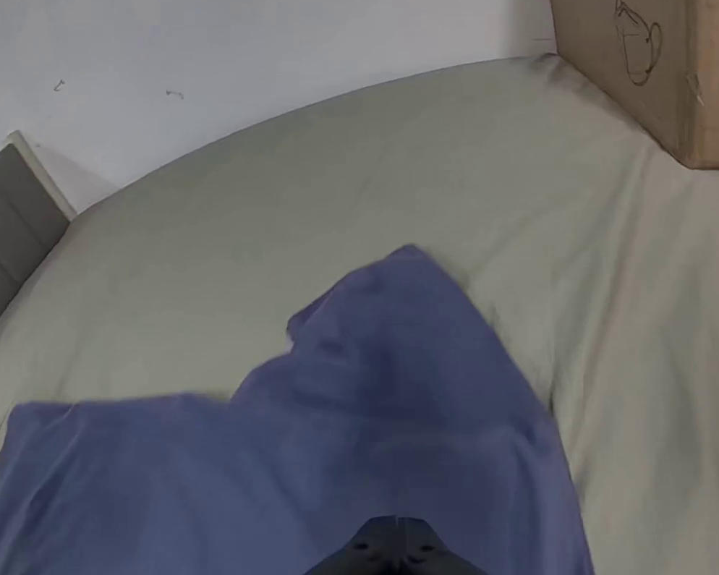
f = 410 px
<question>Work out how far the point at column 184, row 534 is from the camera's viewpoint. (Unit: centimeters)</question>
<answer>23.4 centimeters.</answer>
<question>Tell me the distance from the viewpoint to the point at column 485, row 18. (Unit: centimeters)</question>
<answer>78.5 centimeters.</answer>
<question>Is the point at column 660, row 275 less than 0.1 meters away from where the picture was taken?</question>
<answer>No.</answer>
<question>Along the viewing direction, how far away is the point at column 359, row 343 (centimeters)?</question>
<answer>29.1 centimeters.</answer>
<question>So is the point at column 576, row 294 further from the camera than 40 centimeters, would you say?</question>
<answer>No.</answer>
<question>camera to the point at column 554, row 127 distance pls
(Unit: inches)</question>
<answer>19.3 inches.</answer>
